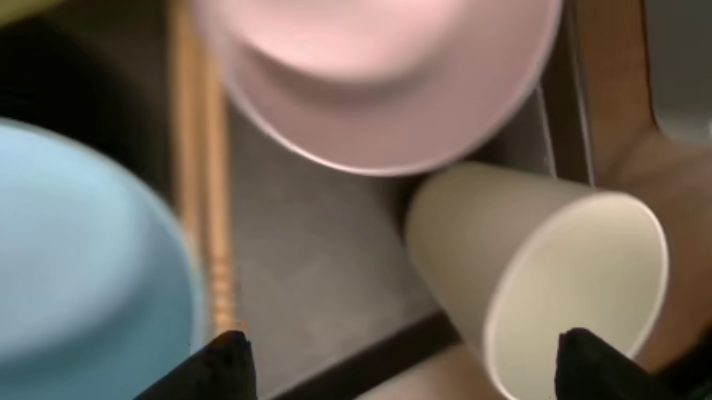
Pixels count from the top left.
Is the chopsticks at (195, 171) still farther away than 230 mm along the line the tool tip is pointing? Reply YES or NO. NO.
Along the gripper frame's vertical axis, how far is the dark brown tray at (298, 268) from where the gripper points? The gripper should go 60 mm down.
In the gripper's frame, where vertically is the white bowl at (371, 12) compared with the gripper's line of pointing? Shift 39 mm up to line up.
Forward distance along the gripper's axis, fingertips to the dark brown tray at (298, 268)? About 108 mm.
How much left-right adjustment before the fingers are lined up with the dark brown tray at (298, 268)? From here, 42 mm left.
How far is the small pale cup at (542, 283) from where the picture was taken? The depth is 210 mm.
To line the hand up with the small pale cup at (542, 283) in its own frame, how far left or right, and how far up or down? Move 57 mm right and 60 mm down.
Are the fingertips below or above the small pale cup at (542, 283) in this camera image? The fingertips appear below the small pale cup at (542, 283) in the camera image.
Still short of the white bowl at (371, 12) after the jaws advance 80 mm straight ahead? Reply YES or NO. YES.
